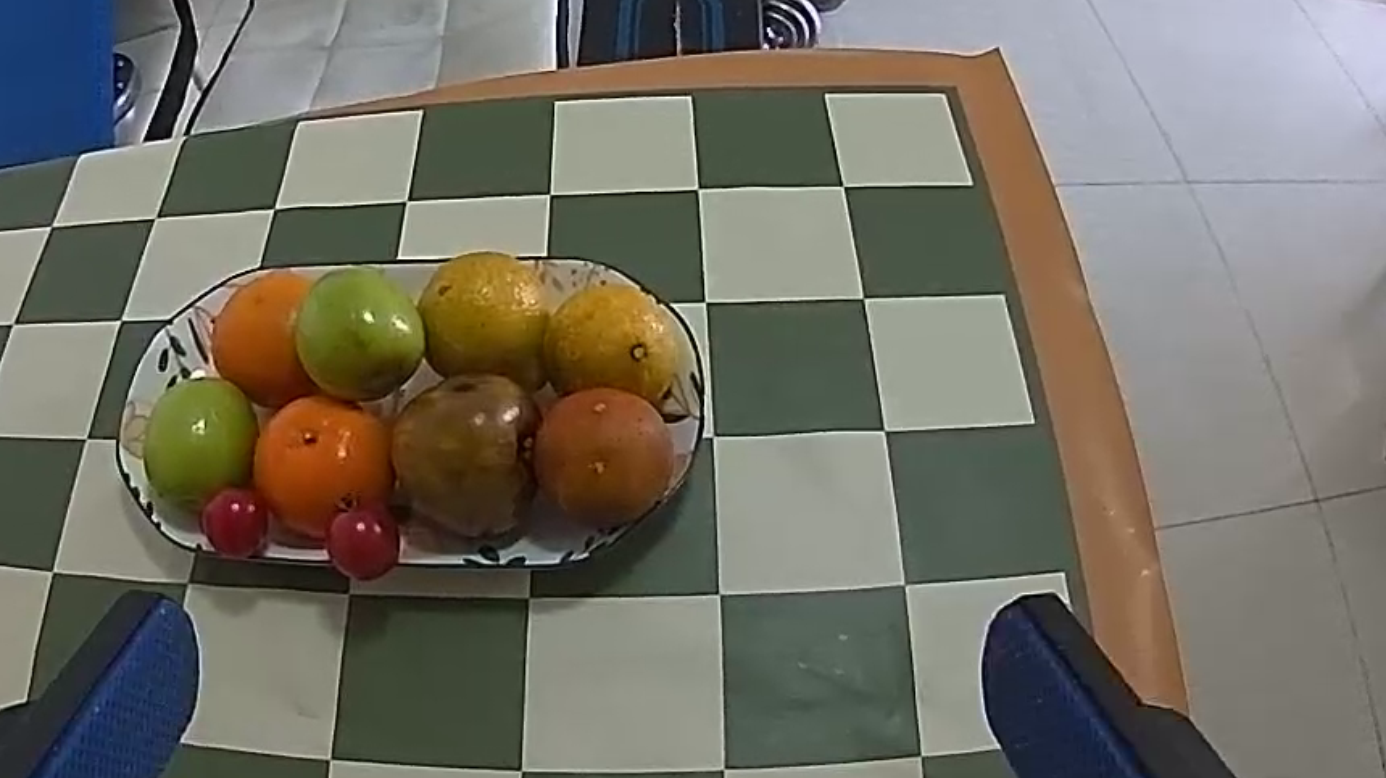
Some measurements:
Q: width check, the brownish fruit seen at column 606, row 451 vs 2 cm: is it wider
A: Yep
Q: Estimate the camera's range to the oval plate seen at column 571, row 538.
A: 40.3 cm
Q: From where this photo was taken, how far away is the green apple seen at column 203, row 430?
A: 40.4 cm
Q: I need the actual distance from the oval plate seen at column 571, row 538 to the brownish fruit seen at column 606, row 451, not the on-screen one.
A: 5.3 cm
